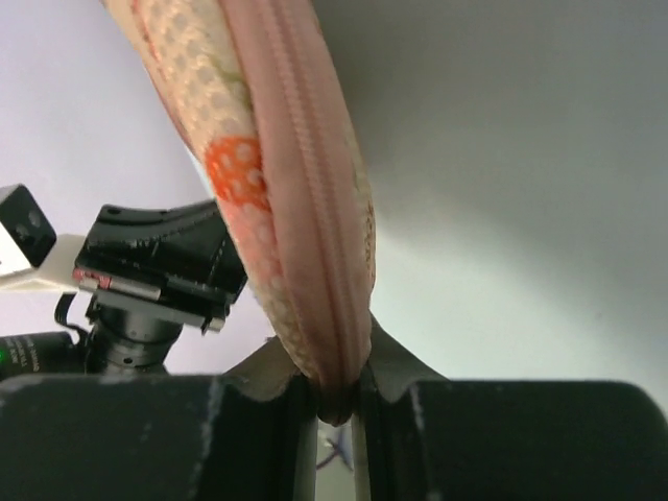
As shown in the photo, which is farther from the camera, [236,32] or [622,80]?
[622,80]

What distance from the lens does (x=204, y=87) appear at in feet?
0.229

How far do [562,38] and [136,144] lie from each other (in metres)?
0.670

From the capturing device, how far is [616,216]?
115 millimetres

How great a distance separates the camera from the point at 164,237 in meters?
0.265

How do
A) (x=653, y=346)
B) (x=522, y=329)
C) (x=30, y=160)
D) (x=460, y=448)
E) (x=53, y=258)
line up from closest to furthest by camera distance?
(x=460, y=448), (x=653, y=346), (x=522, y=329), (x=53, y=258), (x=30, y=160)

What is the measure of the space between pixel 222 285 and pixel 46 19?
528 millimetres

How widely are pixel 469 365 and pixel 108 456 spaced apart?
0.231 m

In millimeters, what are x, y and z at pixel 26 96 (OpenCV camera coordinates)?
(-427, -215, 564)

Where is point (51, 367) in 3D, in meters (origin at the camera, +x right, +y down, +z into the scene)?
(-0.181, 0.074, 0.260)

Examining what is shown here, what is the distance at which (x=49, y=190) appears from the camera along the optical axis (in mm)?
612

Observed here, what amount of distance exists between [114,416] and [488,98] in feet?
0.427

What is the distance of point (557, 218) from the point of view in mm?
132

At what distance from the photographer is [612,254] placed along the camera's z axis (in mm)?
123

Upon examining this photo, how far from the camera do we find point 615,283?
0.127 meters

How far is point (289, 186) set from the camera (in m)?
0.071

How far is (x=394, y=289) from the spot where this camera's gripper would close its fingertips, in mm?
126

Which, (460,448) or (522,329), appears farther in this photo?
(522,329)

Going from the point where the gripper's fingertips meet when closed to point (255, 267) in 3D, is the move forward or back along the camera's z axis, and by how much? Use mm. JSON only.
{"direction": "back", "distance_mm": 70}

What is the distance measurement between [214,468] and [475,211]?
150mm

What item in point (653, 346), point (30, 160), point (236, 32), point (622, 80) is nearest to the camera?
point (236, 32)

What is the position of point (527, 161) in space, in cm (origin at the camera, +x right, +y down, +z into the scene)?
(6.0, -2.9, 12.8)

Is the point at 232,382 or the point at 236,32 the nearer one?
the point at 232,382

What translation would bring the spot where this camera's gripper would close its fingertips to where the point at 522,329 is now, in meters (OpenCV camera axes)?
(0.083, 0.017, 0.029)

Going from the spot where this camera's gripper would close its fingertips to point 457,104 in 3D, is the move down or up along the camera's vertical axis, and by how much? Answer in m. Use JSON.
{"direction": "up", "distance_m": 0.067}

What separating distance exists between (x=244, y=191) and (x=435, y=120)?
0.341ft

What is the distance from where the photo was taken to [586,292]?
138mm
